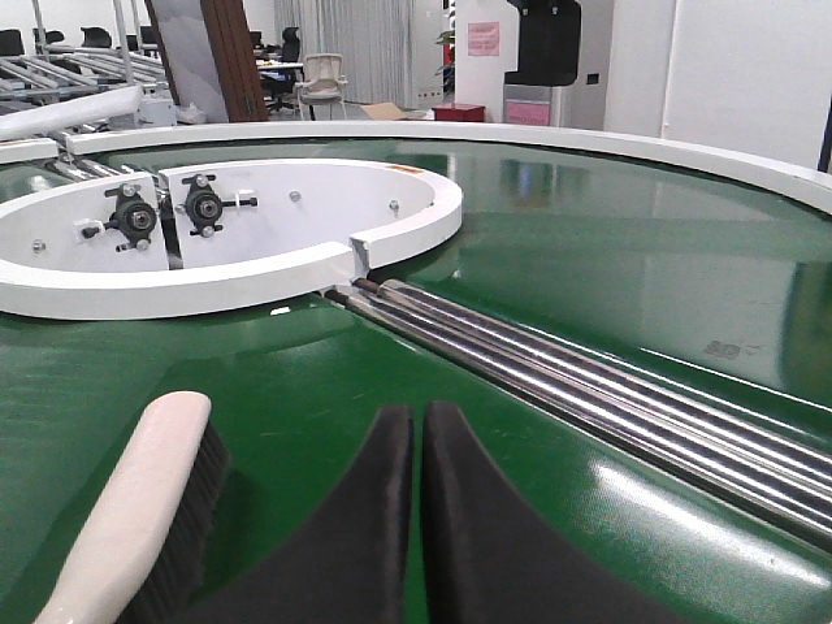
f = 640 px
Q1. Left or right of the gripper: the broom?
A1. left

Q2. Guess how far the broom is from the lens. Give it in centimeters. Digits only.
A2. 27.8

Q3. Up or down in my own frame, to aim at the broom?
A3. down

